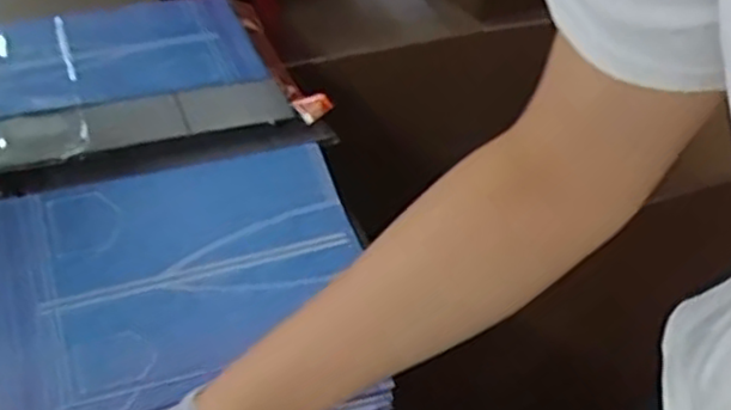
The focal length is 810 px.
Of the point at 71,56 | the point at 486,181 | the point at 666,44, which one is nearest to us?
the point at 666,44

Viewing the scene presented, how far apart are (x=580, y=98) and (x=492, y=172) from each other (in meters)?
0.055

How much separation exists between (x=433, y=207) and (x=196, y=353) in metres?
0.233

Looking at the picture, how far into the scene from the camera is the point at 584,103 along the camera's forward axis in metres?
0.376

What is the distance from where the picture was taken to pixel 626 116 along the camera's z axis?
37.3 cm

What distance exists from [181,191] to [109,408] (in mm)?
205

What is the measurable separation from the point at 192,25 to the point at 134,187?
321 millimetres

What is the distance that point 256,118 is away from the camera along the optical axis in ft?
2.639

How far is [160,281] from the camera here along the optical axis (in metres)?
0.620

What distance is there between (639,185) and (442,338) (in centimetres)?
12.7

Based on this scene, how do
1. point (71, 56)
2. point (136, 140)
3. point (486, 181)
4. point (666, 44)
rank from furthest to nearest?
1. point (71, 56)
2. point (136, 140)
3. point (486, 181)
4. point (666, 44)

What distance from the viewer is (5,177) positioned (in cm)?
72.1

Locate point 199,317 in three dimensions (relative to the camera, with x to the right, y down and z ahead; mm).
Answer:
(-121, 82, 593)

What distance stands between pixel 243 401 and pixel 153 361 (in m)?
0.160

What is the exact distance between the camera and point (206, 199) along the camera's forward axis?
666 mm

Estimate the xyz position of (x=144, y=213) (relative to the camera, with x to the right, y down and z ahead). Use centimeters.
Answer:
(-17.5, 0.7, 64.4)

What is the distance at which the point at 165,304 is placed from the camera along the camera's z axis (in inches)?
23.86

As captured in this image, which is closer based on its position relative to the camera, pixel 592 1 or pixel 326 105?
pixel 592 1

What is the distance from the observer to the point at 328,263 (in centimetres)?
64.7

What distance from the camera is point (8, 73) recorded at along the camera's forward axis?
2.869 ft

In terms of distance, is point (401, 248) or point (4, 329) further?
point (4, 329)

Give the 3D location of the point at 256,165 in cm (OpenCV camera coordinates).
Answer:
(-9.3, -3.4, 69.5)

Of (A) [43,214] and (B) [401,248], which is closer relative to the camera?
(B) [401,248]
